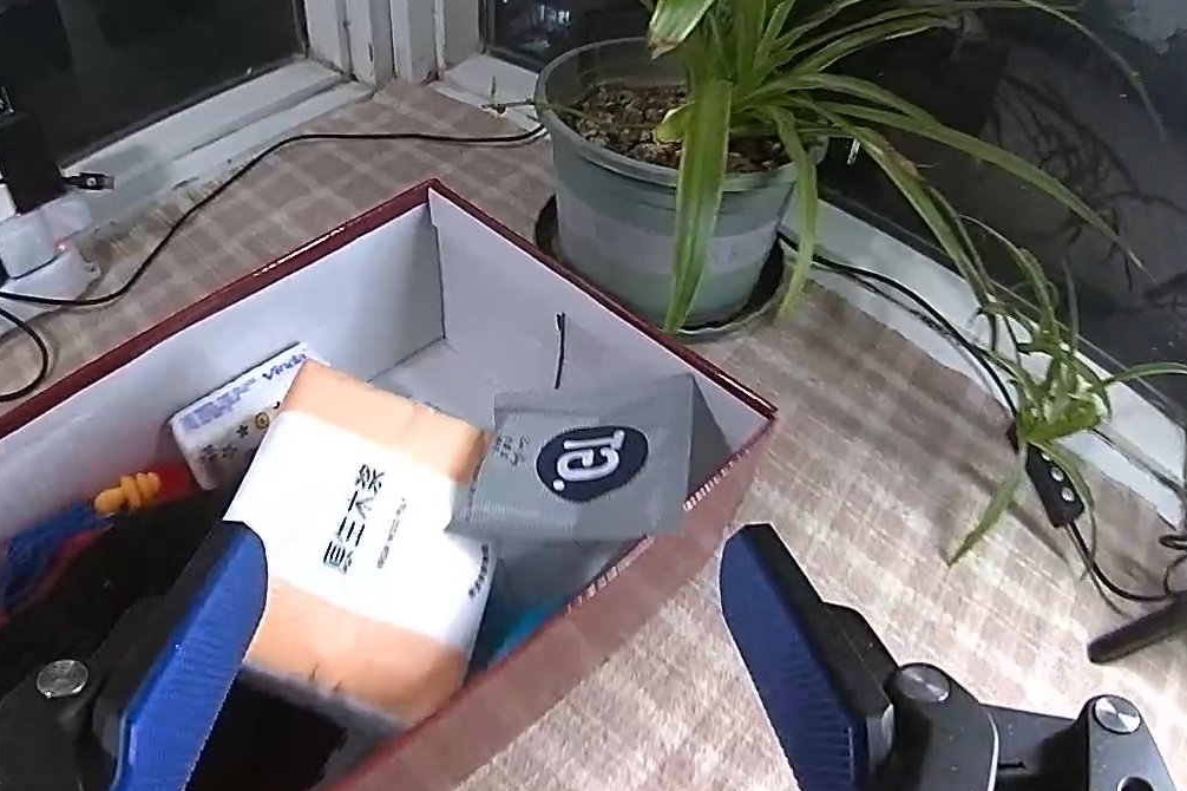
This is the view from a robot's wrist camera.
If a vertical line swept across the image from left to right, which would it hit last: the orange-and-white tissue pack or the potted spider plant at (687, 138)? the potted spider plant
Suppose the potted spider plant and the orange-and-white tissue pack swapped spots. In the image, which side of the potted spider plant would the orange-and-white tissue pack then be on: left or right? right
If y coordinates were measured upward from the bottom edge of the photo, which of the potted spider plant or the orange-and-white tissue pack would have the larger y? the potted spider plant
